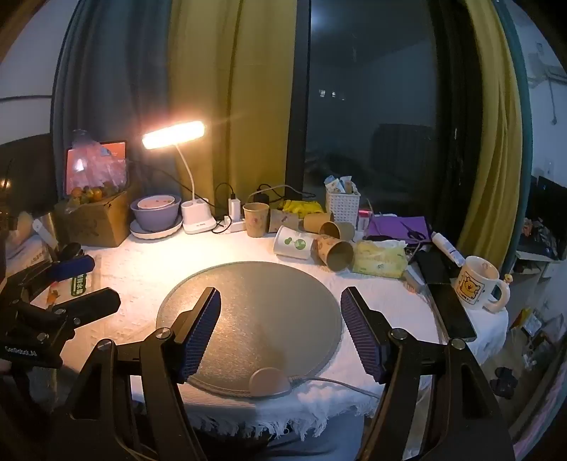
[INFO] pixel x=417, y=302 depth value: 14.1 in
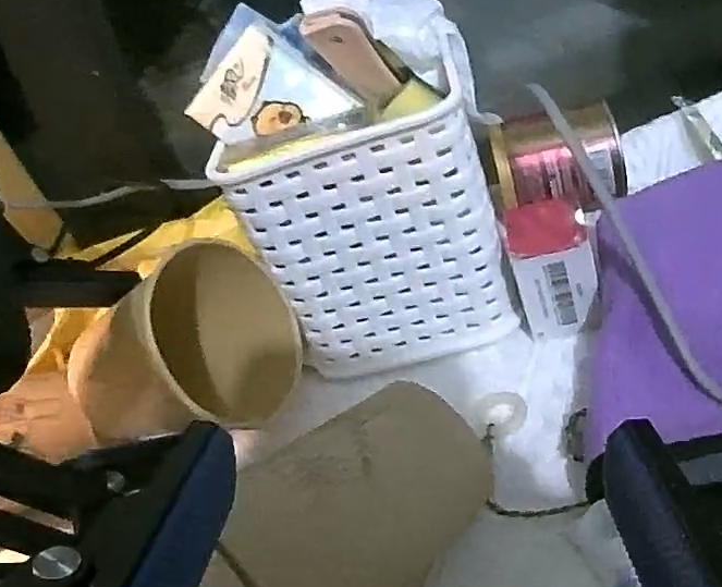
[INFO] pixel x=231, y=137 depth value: 10.3 in
